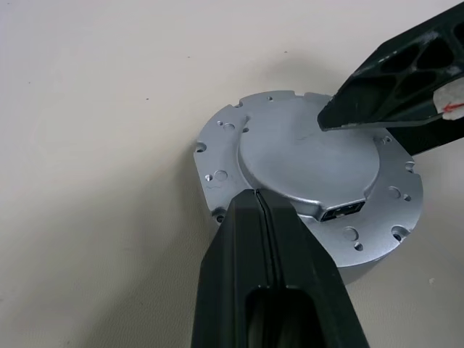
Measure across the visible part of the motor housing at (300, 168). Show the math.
True span ≈ 9.3 cm
Edges: (202, 130), (419, 215)
Span in the image = sqrt((419 - 202)^2 + (215 - 130)^2) = 233 px
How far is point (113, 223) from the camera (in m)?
0.127
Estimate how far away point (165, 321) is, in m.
0.104
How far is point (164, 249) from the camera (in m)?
0.121
